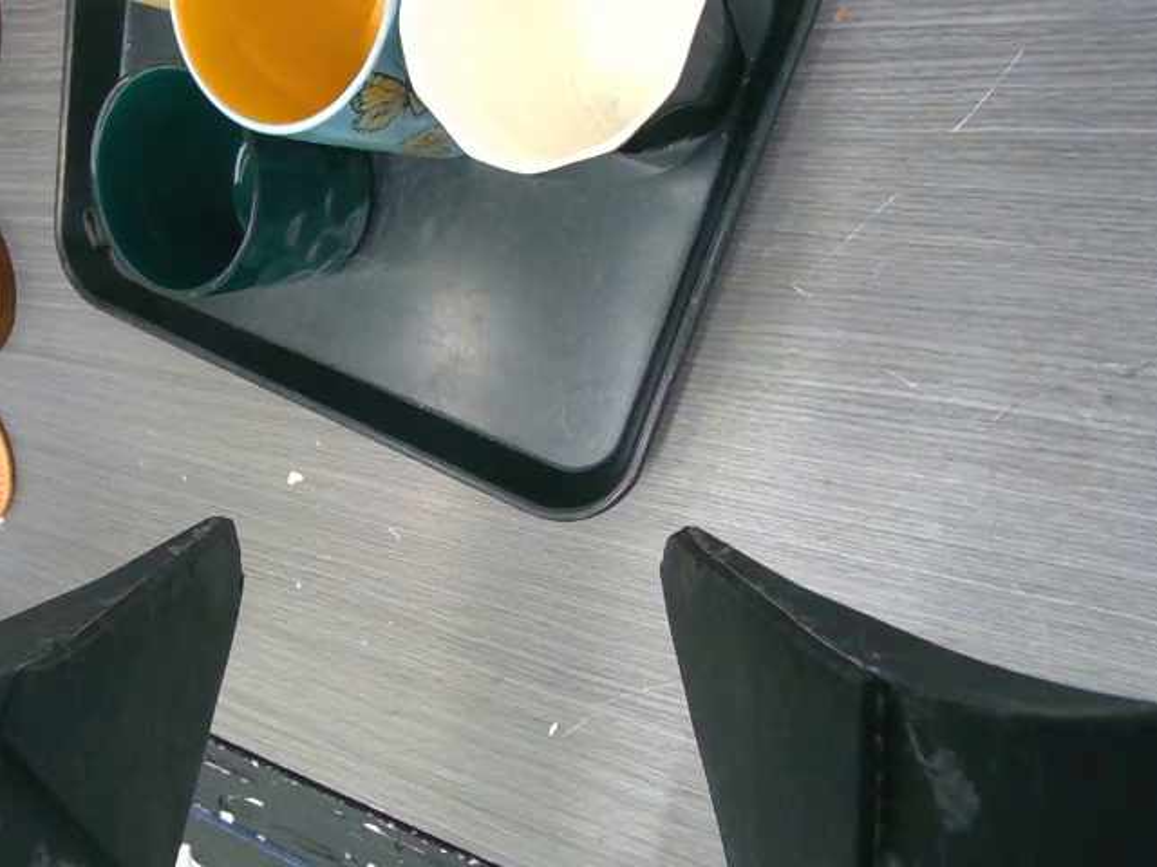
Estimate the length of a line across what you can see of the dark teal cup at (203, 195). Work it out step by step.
Physical size ≈ 11.0 cm
Edges: (95, 144), (343, 262)
Size in the image = √((343 - 95)² + (262 - 144)²) = 275 px
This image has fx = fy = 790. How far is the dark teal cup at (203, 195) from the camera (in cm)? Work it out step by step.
Distance = focal length × physical size / size in the image = 790 × 11.0 / 275 = 31.6 cm
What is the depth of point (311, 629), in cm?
44.3
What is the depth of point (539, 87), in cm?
20.9
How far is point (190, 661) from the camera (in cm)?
12.2
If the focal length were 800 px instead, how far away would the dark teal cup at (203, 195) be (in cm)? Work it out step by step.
Distance = focal length × physical size / size in the image = 800 × 11.0 / 275 = 32.0 cm
